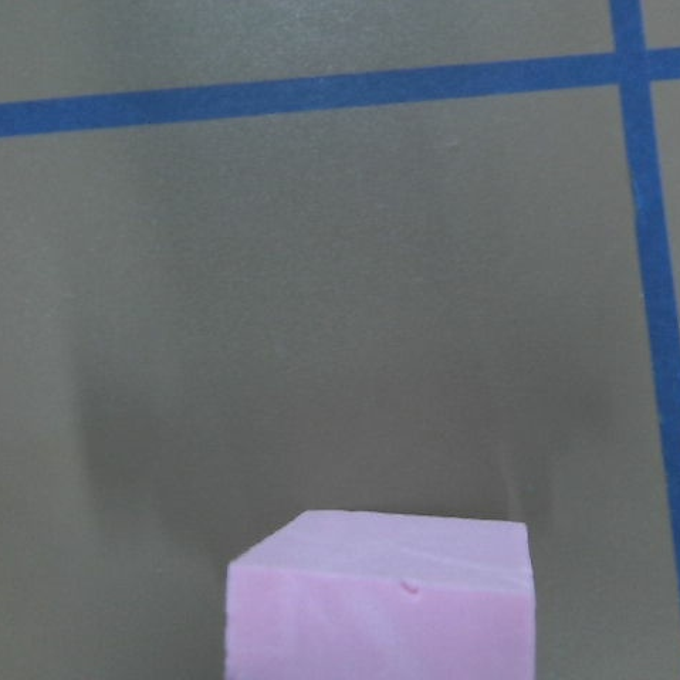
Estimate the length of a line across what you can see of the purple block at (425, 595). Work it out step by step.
Actual size: about 5.8 cm
Edges: (227, 595), (533, 595)
Apparent size = 533 - 227 = 306 px
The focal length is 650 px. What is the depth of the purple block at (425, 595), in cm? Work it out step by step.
Depth = focal length * actual size / apparent size = 650 * 5.8 / 306 = 12.3 cm
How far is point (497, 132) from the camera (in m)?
0.198
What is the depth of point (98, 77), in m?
0.192
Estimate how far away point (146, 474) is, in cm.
19.2
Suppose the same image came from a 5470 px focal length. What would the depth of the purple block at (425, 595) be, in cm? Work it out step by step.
Depth = focal length * actual size / apparent size = 5470 * 5.8 / 306 = 103.7 cm
